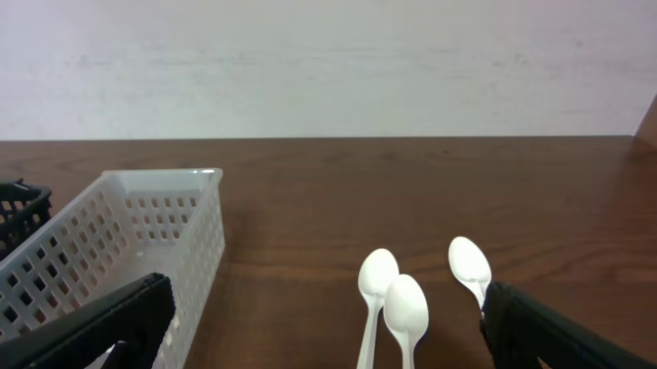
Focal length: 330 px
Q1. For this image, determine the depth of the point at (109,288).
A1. Depth: 12 in.

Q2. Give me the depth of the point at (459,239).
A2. 14 in.

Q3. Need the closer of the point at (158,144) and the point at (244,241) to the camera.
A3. Should be the point at (244,241).

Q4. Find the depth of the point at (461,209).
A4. Close to 17 in.

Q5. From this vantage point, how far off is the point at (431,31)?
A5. I'd say 21 in.

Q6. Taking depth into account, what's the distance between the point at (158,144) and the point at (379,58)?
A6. Straight line: 17 in.

